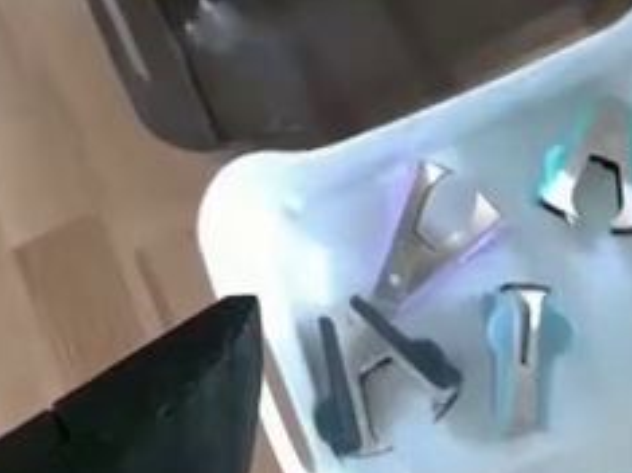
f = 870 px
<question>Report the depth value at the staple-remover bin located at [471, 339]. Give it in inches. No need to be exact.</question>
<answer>Around 13 inches.</answer>
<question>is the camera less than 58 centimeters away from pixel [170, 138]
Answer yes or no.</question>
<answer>Yes.</answer>
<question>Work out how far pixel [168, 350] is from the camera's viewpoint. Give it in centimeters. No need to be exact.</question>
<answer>Around 9 centimeters.</answer>
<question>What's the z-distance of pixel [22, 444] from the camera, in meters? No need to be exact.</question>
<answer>Around 0.07 meters.</answer>
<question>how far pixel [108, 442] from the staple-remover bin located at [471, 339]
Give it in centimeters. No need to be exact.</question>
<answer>Around 26 centimeters.</answer>
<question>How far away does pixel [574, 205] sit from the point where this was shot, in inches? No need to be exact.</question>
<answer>Around 13 inches.</answer>
